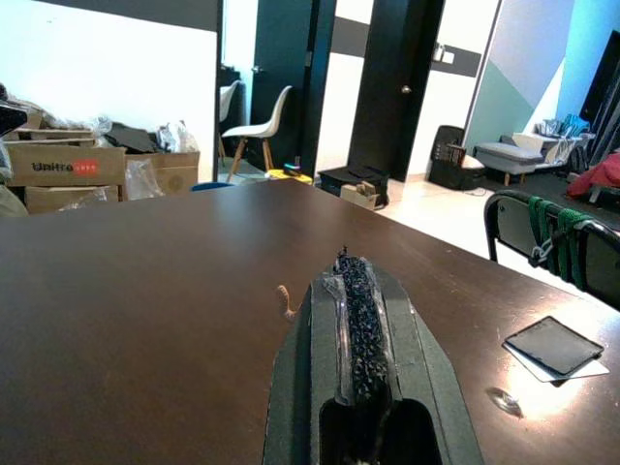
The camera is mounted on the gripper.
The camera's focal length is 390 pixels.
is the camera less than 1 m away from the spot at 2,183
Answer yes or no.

No

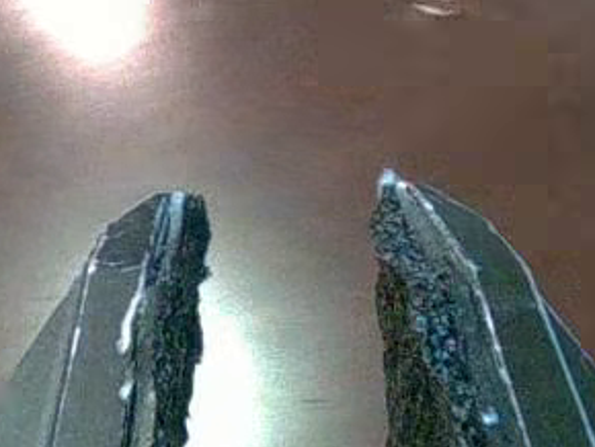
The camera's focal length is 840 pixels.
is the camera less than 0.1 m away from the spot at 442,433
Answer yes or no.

Yes

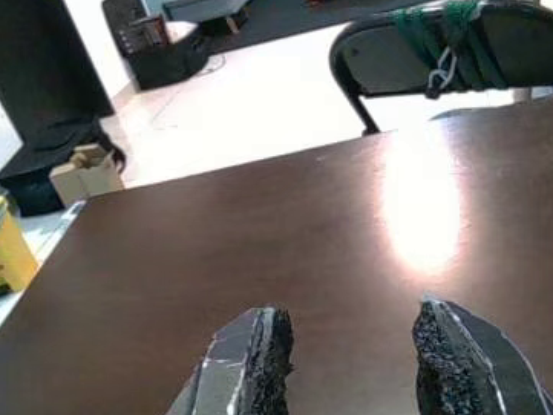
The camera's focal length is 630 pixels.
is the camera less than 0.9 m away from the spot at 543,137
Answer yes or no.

Yes

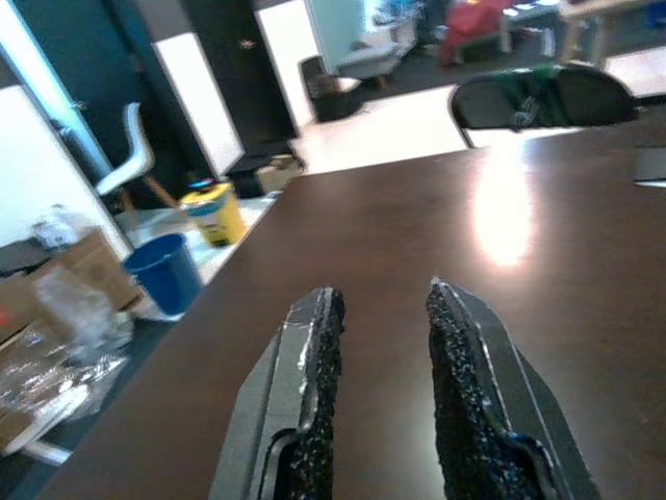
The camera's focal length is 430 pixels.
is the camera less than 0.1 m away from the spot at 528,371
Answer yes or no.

Yes

